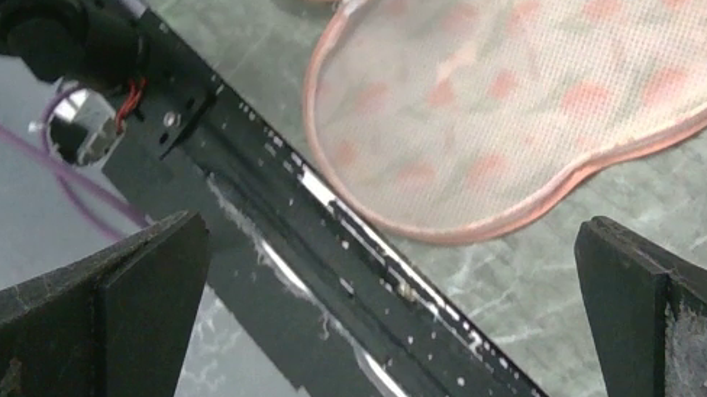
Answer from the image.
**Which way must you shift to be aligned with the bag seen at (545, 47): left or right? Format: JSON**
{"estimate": "right"}

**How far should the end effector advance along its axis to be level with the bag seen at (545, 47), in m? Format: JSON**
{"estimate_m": 0.233}

